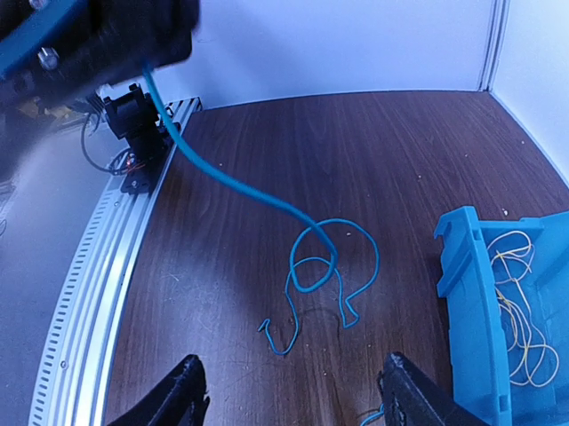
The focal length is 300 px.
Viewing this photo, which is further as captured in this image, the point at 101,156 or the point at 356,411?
the point at 101,156

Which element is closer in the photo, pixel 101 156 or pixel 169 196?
pixel 169 196

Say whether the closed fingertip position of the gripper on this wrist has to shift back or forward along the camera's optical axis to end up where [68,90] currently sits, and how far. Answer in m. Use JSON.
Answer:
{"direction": "back", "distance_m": 0.021}

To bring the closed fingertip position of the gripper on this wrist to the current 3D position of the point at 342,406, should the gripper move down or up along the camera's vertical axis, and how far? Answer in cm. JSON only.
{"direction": "down", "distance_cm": 13.0}

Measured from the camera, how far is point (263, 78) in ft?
2.103

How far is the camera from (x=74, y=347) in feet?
0.963

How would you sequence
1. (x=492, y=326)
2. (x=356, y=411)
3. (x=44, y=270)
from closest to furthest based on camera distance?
1. (x=492, y=326)
2. (x=356, y=411)
3. (x=44, y=270)

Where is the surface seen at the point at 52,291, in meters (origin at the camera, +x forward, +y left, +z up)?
(0.352, 0.364, -0.124)

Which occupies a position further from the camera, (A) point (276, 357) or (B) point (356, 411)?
(A) point (276, 357)

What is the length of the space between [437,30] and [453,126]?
248 mm

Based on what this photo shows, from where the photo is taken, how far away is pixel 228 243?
382 mm

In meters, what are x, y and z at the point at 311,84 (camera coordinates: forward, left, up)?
(0.653, -0.052, 0.291)

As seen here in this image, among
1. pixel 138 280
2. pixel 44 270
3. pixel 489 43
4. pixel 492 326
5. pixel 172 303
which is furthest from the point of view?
pixel 489 43

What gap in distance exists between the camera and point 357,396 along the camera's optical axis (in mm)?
244

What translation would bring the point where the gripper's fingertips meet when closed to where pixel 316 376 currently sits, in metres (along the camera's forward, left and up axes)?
(0.171, -0.025, -0.107)

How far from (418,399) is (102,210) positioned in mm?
529

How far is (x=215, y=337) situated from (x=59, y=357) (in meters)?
0.231

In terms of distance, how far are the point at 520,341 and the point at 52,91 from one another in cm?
40.7

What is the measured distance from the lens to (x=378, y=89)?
2.158ft

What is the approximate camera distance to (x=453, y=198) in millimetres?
386

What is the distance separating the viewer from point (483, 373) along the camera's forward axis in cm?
17.3

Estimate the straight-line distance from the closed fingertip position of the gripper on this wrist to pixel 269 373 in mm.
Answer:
209

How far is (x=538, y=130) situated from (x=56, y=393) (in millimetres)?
926

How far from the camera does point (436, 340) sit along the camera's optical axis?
0.268m

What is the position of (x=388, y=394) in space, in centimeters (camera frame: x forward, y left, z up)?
(8.4, -3.3, -6.1)

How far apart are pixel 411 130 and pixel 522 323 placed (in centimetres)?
36.5

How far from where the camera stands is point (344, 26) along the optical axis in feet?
1.786
